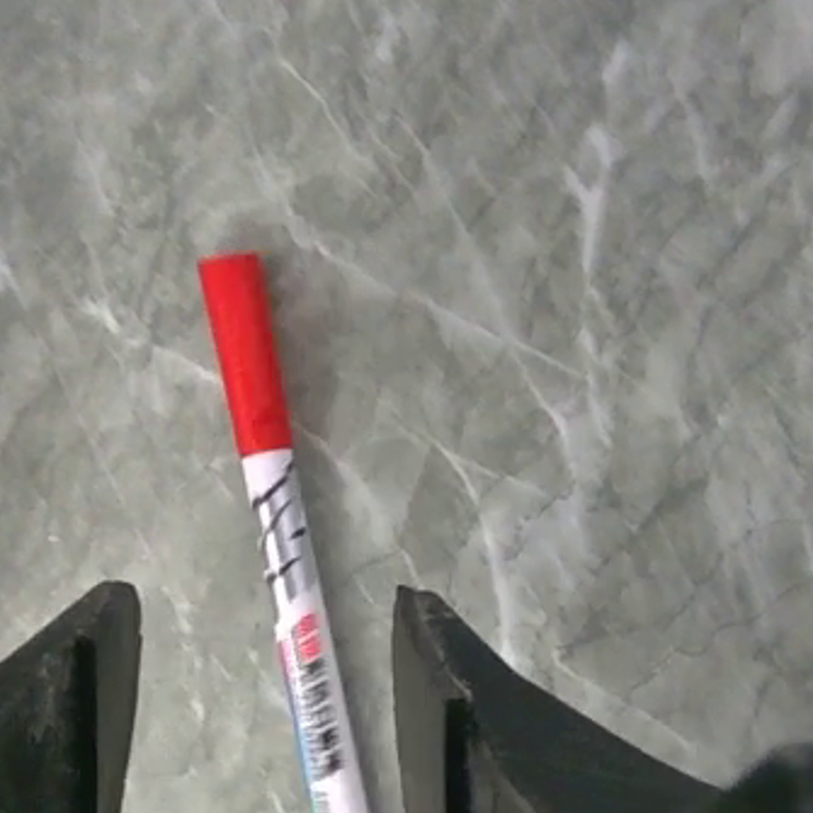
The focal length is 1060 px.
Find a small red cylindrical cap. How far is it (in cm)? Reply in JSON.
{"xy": [229, 275], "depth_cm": 20.6}
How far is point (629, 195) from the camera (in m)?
0.189
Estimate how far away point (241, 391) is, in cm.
20.5
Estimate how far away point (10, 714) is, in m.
0.104
